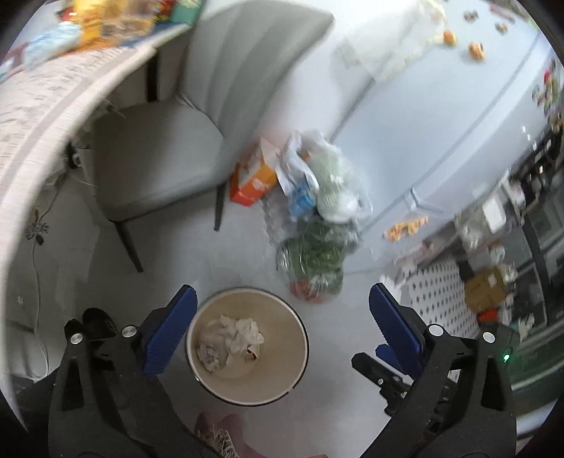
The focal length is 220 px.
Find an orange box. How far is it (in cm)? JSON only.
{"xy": [253, 177], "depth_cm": 89.5}
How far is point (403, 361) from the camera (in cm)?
6.8
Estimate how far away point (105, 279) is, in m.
0.608
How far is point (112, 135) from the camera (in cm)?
43.8
